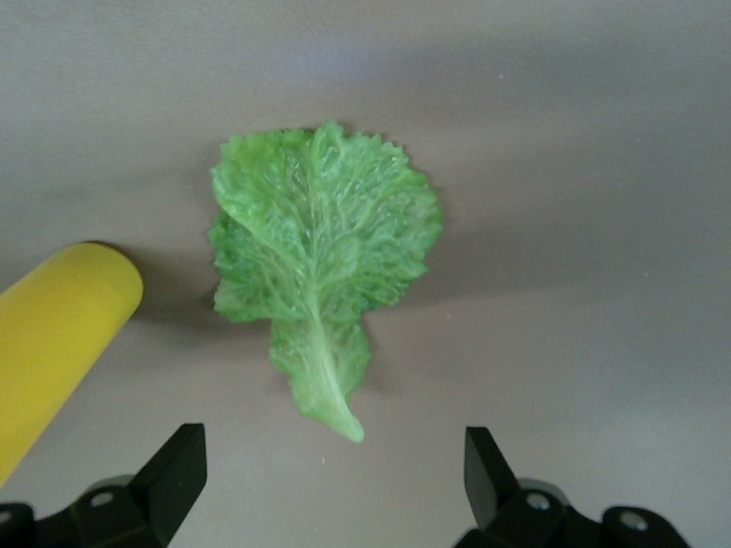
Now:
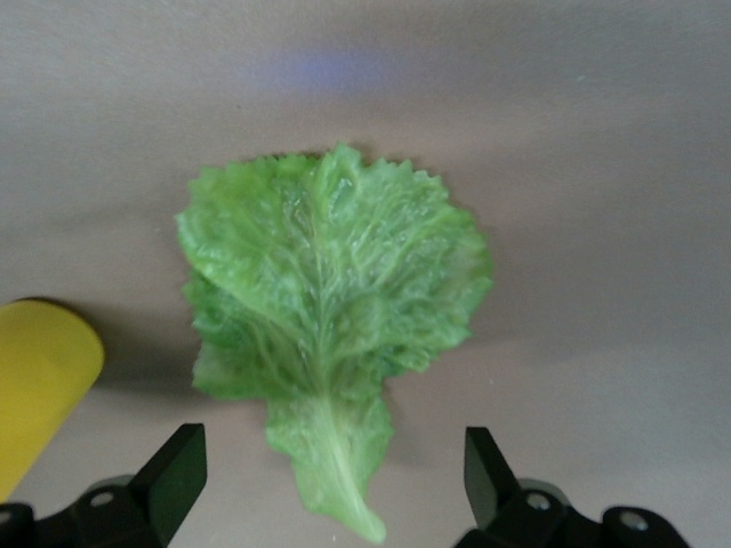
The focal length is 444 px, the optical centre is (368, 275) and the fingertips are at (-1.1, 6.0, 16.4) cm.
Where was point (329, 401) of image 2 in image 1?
[319, 321]
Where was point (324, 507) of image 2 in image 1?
[316, 410]
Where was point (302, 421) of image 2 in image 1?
[298, 341]
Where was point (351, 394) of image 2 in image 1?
[336, 318]
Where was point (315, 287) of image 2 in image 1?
[310, 230]
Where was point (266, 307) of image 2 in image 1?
[273, 241]
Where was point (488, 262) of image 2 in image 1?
[439, 212]
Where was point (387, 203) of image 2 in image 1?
[363, 166]
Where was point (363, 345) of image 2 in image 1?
[345, 272]
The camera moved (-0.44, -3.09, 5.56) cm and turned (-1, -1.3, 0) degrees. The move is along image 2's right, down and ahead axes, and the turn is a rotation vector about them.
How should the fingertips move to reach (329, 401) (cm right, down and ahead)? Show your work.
Match in image 1: (319, 321)
Lens distortion: small
Corrected for the turn = (319, 321) rotated by (1, 1.3, 0) degrees = (329, 313)
Shift in y = 313 − 401 = -88 px
Pixels from centre = 313 − 275 = 38 px
Depth = (focal length × move down − pixels from centre × move ahead) ÷ shift = (444 × (-3.09) − 38 × 5.56) ÷ (-88) = (-1371.96 − 211.28) ÷ (-88) = -1583.24 ÷ (-88) = 18.0 cm
Right of the camera = (x − centre x) × depth ÷ focal length = (329 − 368) × 18.0 ÷ 444 = -1.6 cm
Down from the camera = (y − centre y) × depth ÷ focal length = (401 − 275) × 18.0 ÷ 444 = 5.1 cm
From the fingertips = (right, down, depth) − fingertips = (-1.6, 5.1, 18.0) − (-1.1, 6.0, 16.4) = (-0.5, -0.9, 1.6) cm
If I closed now, would that point be between the fingertips? no
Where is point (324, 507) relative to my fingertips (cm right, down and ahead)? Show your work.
Match in image 1: (316, 410)
Lens distortion: small
Corrected for the turn = (316, 410) rotated by (1, 1.3, 0) degrees = (326, 401)
Shift in y = 401 − 507 = -106 px
Pixels from centre = 401 − 275 = 126 px
Depth = (focal length × move down − pixels from centre × move ahead) ÷ shift = (444 × (-3.09) − 126 × 5.56) ÷ (-106) = (-1371.96 − 700.56) ÷ (-106) = -2072.52 ÷ (-106) = 19.6 cm
Right of the camera = (x − centre x) × depth ÷ focal length = (324 − 368) × 19.6 ÷ 444 = -1.9 cm
Down from the camera = (y − centre y) × depth ÷ focal length = (507 − 275) × 19.6 ÷ 444 = 10.2 cm
From the fingertips = (right, down, depth) − fingertips = (-1.9, 10.2, 19.6) − (-1.1, 6.0, 16.4) = (-0.8, 4.2, 3.2) cm
If I closed now, would that point be between the fingertips? no
